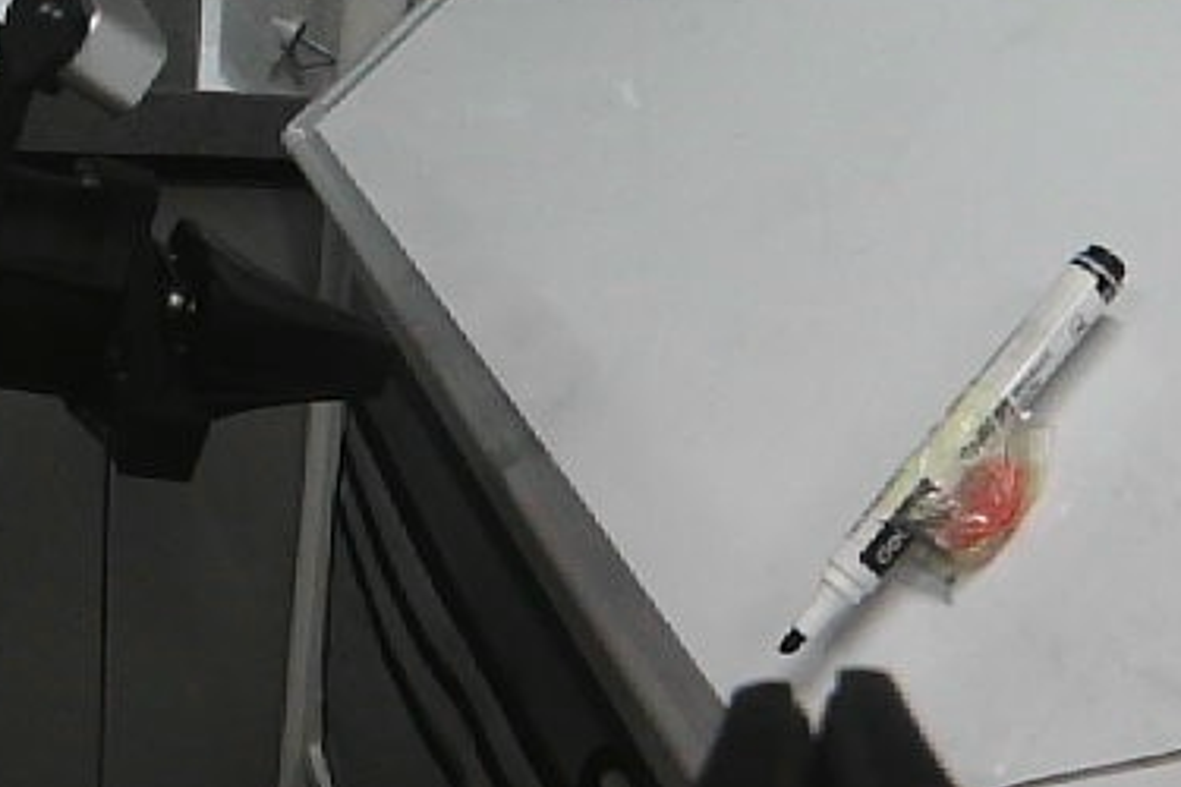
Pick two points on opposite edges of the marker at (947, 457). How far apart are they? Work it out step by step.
True size ≈ 13.9 cm
Opposite edges: (784, 654), (1113, 257)
Size in pixels = sqrt((1113 - 784)^2 + (654 - 257)^2) = 516 px
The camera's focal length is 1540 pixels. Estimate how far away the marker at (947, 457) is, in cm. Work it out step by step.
Depth = focal length * true size / size in pixels = 1540 * 13.9 / 516 = 41.5 cm
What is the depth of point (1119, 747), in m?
0.352
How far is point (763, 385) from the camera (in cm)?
50.1
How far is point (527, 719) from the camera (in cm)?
63.7
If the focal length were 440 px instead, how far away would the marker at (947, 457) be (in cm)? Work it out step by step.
Depth = focal length * true size / size in pixels = 440 * 13.9 / 516 = 11.9 cm
